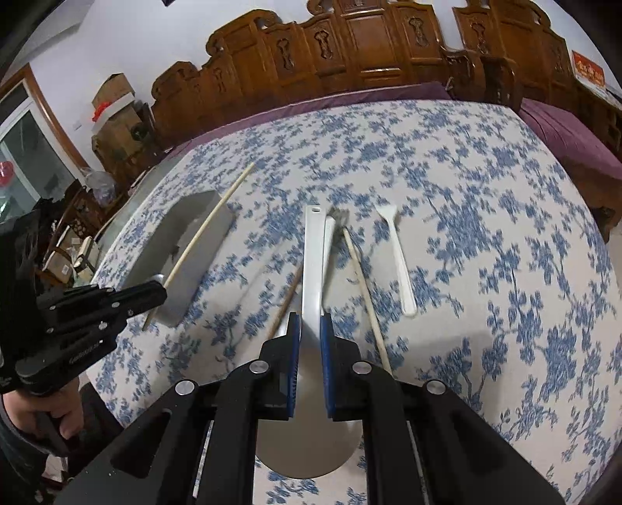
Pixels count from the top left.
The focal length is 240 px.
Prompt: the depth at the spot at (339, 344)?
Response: approximately 3.8 inches

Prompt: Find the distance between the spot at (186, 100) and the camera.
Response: approximately 50.4 inches

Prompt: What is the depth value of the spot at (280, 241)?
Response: approximately 11.8 inches

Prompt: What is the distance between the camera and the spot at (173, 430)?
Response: approximately 1.8 inches

